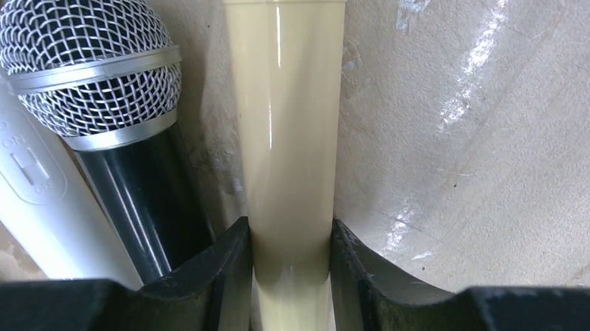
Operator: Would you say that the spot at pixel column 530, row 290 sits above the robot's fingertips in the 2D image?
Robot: no
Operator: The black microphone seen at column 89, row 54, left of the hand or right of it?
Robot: left
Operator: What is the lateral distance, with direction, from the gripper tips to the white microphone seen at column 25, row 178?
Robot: 10.1 cm to the left
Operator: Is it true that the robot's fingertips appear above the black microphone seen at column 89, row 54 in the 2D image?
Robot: no
